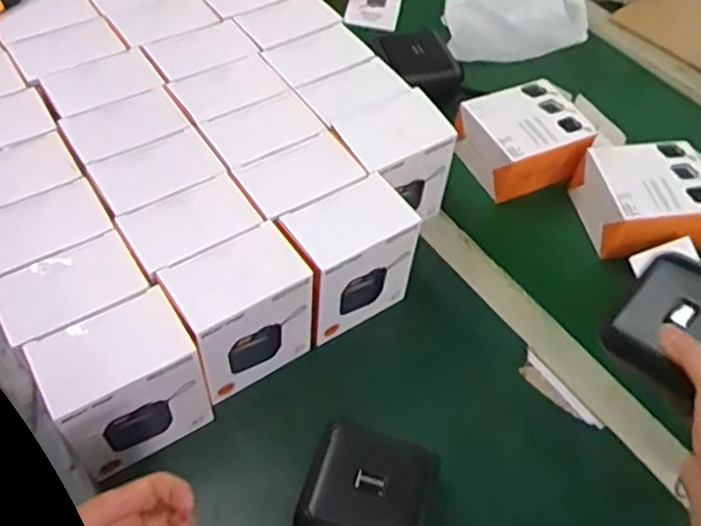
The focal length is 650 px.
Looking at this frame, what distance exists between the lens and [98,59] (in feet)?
2.05

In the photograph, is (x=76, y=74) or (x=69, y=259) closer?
(x=69, y=259)

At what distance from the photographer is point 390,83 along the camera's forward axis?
2.023 feet

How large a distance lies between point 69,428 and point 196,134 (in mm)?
267

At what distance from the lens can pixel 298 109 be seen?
59.6 centimetres

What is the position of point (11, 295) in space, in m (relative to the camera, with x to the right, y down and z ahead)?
(-0.237, 0.023, 0.459)

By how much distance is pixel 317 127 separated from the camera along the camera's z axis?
0.58m

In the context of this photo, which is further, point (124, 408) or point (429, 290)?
point (429, 290)

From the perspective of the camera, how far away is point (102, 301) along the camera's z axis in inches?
18.00

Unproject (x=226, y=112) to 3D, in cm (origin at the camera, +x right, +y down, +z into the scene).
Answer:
(-11.1, -13.5, 59.0)

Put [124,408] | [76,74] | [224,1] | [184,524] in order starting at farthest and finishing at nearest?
[224,1] > [76,74] > [124,408] > [184,524]

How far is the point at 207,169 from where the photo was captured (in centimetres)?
54.3

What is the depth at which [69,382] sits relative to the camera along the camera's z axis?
16.57 inches

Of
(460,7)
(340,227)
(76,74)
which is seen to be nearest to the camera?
(340,227)

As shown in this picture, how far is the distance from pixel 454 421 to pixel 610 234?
25.7 centimetres

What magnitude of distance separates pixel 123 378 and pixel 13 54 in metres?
0.38

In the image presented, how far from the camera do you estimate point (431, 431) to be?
0.53 m

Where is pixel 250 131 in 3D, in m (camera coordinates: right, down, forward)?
(-0.088, -0.116, 0.576)

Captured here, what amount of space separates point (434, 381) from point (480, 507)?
0.11m

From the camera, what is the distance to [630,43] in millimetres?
909

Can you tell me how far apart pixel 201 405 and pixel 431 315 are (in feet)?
0.74

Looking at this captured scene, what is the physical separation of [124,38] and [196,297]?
12.79 inches

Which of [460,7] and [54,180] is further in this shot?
[460,7]
